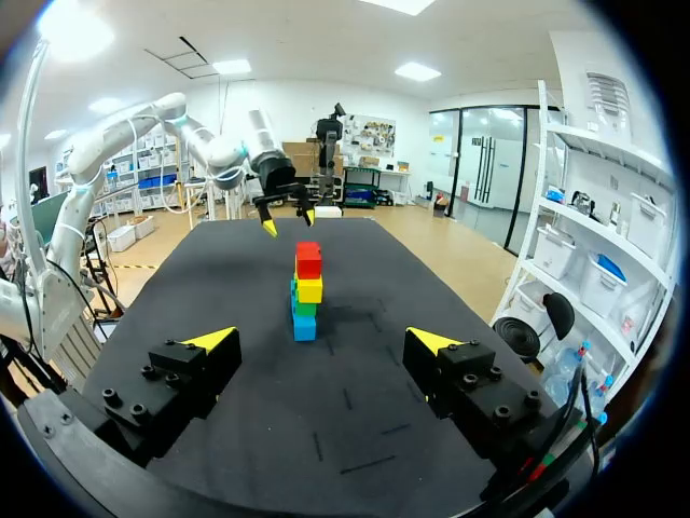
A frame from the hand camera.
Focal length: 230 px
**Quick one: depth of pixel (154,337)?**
0.26 m

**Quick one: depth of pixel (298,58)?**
2.70 m

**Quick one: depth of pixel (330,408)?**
0.21 m

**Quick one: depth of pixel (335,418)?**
0.20 m

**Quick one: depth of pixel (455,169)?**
3.89 m

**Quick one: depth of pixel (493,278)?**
2.00 m

